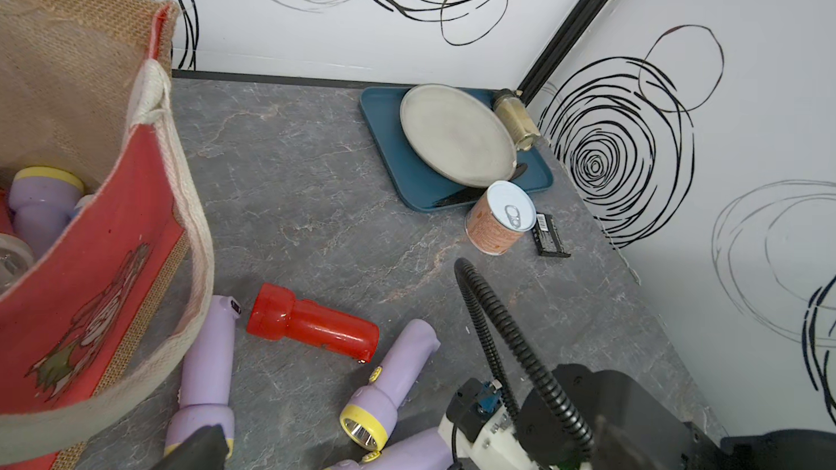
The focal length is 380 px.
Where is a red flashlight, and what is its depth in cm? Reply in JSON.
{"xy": [281, 317], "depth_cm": 34.2}
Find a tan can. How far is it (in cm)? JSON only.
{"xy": [501, 218], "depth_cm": 48.4}
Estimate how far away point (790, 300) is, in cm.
50.0
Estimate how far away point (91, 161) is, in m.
0.30
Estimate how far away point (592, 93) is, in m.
0.71
